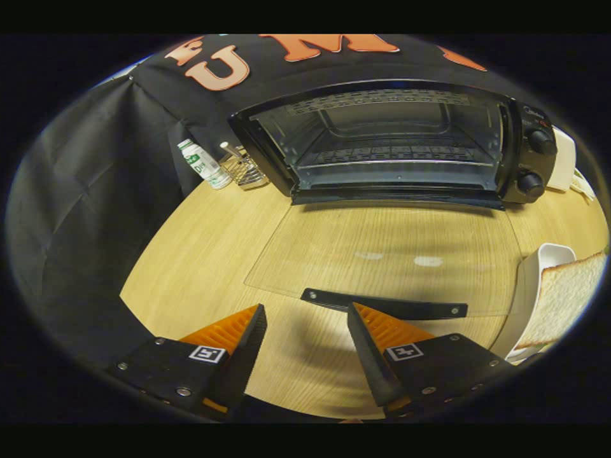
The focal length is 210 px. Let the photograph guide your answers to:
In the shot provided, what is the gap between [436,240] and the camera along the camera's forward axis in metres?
0.18

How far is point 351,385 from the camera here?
0.13 meters

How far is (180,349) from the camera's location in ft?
0.21

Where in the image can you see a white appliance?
[563, 159]

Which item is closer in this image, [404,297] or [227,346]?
[227,346]

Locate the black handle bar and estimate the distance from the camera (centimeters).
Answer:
(403,309), 15.5 centimeters

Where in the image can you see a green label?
[201, 166]

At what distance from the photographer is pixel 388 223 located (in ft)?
0.72

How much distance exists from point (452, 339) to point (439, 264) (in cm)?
12.1

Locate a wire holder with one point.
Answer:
[246,171]

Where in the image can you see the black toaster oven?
(520,153)

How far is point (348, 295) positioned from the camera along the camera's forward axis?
0.19 m

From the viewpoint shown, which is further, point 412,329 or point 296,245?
point 296,245

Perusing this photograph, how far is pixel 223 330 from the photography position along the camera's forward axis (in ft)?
0.32

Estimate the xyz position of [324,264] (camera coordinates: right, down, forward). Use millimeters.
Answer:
(21, 44, 224)

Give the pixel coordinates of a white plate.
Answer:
(527, 286)

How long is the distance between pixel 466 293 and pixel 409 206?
5.09 inches

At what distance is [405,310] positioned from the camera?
0.15m

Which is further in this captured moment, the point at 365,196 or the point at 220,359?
the point at 365,196

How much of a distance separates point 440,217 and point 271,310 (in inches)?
8.74

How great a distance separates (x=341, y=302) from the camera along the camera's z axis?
0.607 ft

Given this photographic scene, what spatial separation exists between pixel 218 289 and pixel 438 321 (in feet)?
0.91

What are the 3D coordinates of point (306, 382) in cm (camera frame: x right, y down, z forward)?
(0.0, 16.4, 14.3)
